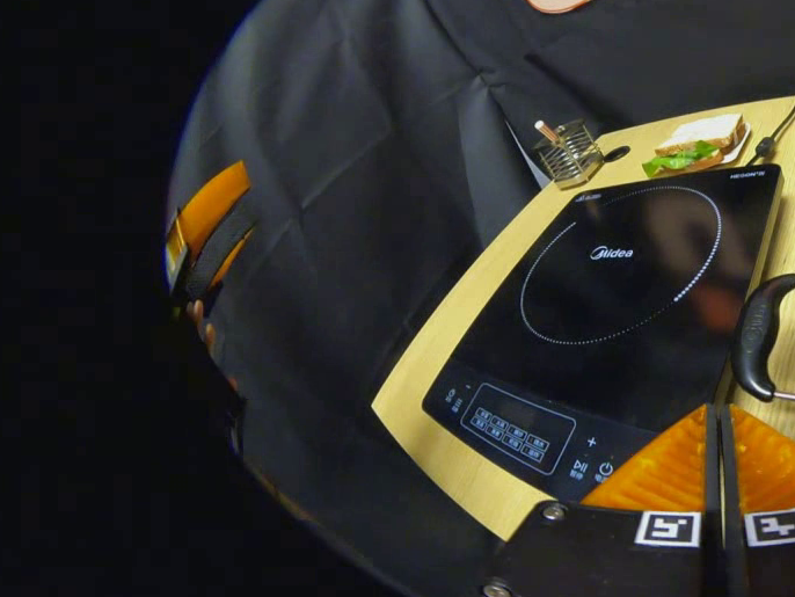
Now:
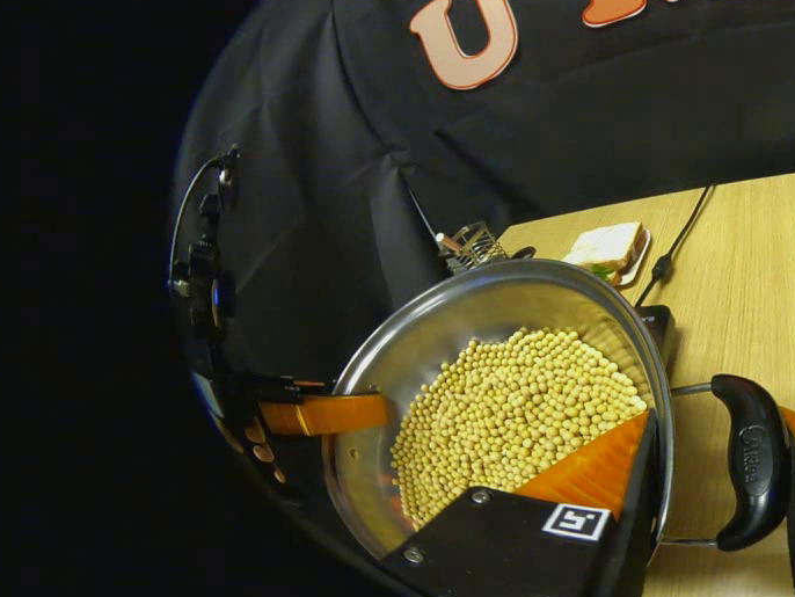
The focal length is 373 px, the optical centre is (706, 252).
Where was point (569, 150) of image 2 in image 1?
[667, 63]
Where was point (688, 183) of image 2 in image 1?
[781, 95]
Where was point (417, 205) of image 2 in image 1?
[507, 120]
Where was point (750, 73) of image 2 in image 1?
out of view
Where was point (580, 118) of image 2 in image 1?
[678, 33]
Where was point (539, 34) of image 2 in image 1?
out of view
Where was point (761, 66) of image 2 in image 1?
out of view
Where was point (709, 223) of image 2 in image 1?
out of view
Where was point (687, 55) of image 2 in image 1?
out of view
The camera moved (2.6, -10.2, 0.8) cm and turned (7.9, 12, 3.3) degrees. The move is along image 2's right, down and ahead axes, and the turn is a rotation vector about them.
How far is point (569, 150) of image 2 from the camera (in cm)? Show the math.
Match in image 1: (667, 63)
Lens distortion: too large to triangulate
Depth by eye ~ 68.6 cm
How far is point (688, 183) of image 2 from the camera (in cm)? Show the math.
Match in image 1: (781, 95)
Lens distortion: too large to triangulate
Depth by eye ~ 71.7 cm
